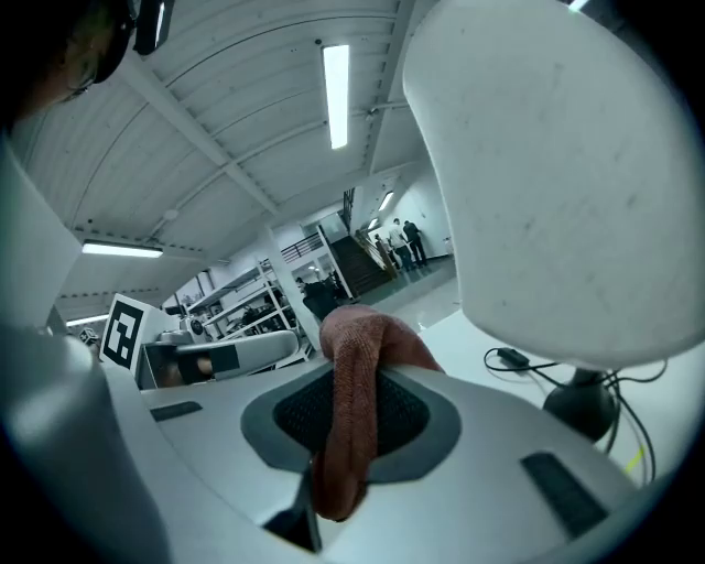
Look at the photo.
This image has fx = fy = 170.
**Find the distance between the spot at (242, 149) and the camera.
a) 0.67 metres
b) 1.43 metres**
b) 1.43 metres

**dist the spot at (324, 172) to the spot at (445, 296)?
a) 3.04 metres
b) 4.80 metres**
a) 3.04 metres

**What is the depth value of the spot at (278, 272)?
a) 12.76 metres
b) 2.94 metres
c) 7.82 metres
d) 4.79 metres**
b) 2.94 metres

